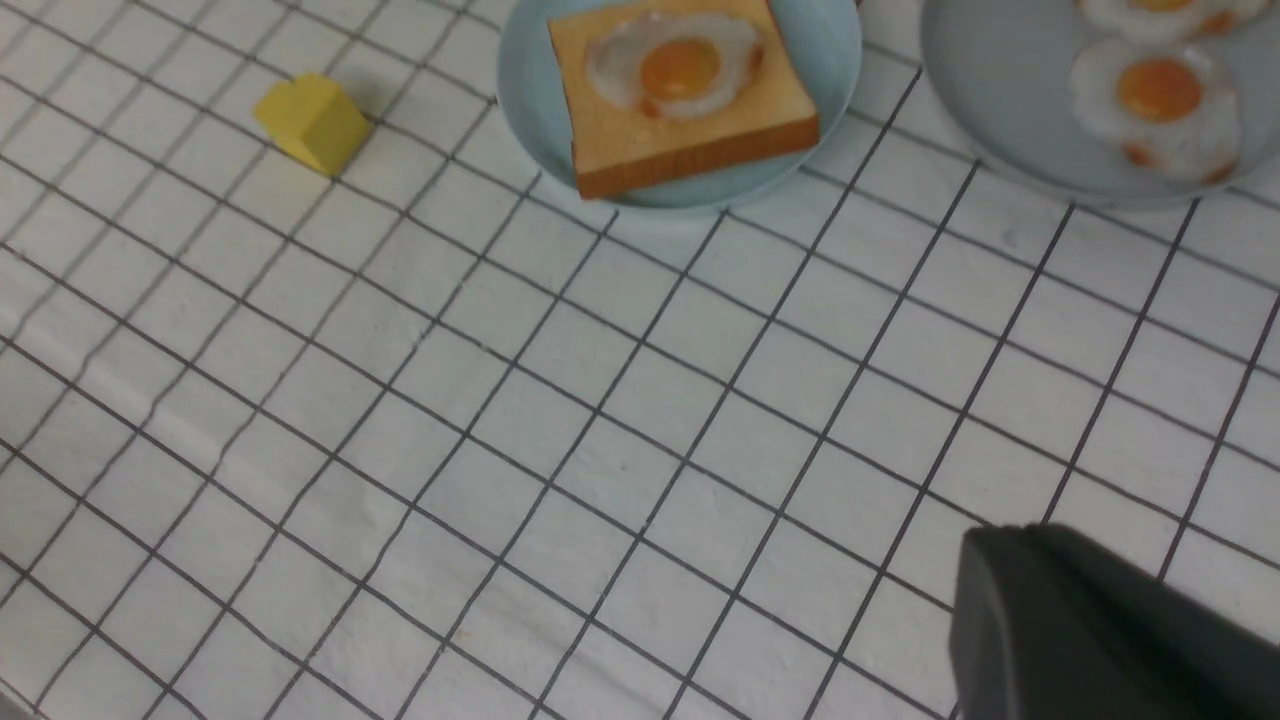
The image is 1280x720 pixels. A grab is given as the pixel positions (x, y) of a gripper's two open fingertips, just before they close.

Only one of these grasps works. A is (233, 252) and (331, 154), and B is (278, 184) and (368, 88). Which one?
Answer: B

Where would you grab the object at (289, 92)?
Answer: [[267, 167], [372, 98]]

